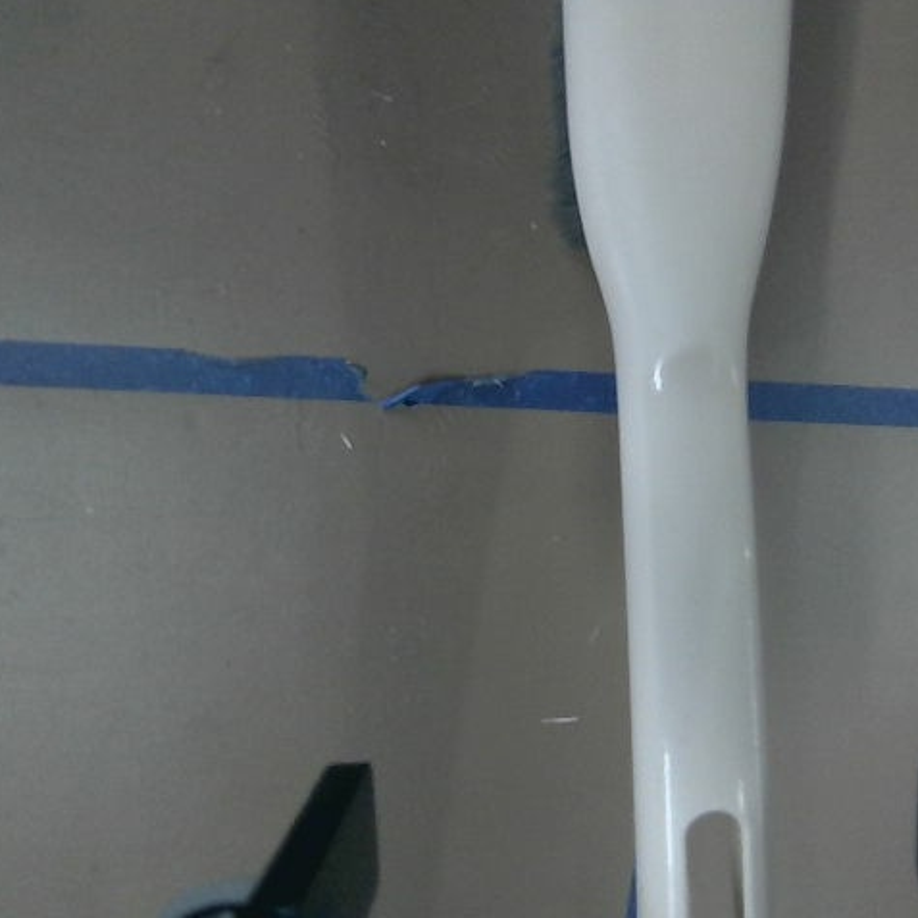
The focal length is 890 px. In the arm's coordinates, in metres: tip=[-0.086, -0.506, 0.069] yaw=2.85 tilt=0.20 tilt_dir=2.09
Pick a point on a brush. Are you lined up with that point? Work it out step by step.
Brush: at (676, 76)
Going straight down, the gripper lands at: (643, 784)
Offset right in the picture ≈ 0.006 m
Offset up in the picture ≈ 0.121 m
Picture right, in the arm's axes = (cos(yaw), sin(yaw)) = (cos(2.85), sin(2.85)) = (-0.958, 0.287)
Picture up, in the arm's axes = (-sin(yaw), cos(yaw)) = (-0.287, -0.958)
Move = offset right × picture right + offset up × picture up = 0.006 × (-0.958, 0.287) + 0.121 × (-0.287, -0.958) = (-0.040, -0.114) m
New position = tip + move = (-0.086, -0.506) + (-0.040, -0.114) = (-0.126, -0.620) m
Distance to move = √((-0.040)² + (-0.114)²) = 0.121 m
Lined up (within 0.02 m)? 0.121 ≥ 0.02, so no
